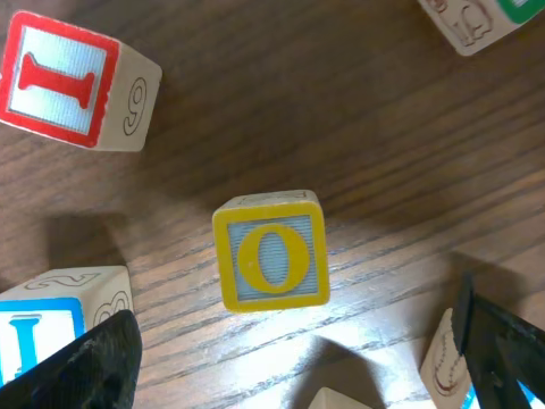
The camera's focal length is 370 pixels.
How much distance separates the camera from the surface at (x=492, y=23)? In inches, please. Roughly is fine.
Roughly 4 in from the viewpoint.
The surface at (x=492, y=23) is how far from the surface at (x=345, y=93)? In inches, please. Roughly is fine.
~2 in
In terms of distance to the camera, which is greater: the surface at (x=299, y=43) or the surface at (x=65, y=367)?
the surface at (x=299, y=43)
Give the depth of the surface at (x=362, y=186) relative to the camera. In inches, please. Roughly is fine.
About 5 in.
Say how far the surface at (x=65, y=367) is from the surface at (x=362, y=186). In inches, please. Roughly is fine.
4 in
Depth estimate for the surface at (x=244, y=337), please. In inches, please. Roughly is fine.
The surface at (x=244, y=337) sits about 5 in away.
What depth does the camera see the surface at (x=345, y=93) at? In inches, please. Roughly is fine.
I'd say 5 in.
